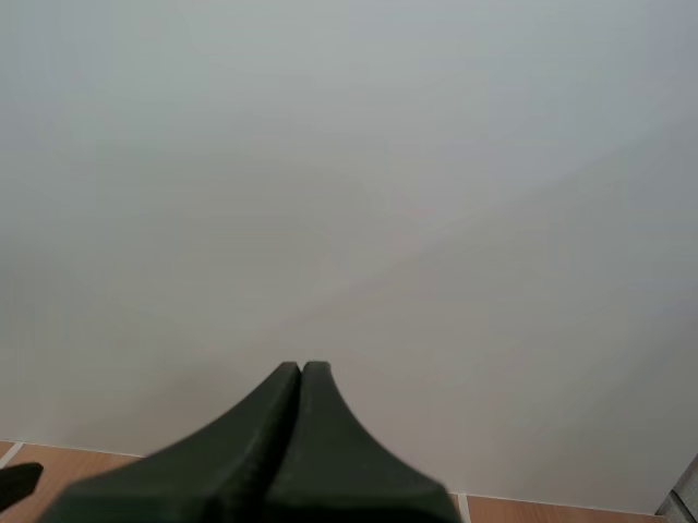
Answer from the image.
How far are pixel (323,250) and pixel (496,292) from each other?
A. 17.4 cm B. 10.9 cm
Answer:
A
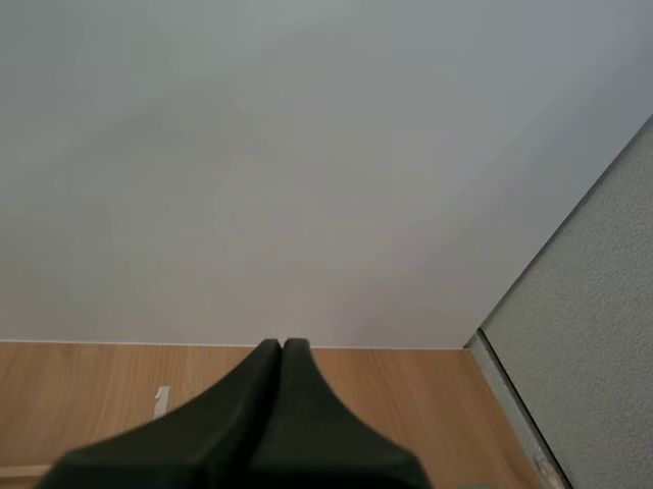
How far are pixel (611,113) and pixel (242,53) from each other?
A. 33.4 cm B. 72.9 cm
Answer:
A
